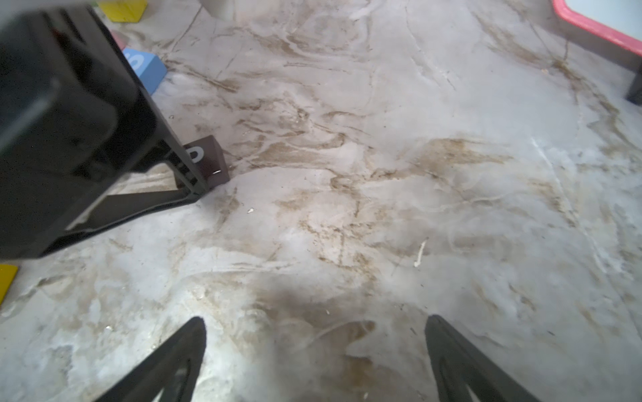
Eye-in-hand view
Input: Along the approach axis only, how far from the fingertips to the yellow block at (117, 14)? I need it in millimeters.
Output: 202 mm
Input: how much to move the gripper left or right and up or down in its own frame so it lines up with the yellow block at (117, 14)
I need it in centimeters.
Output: 19.3 cm to the left, 13.9 cm up
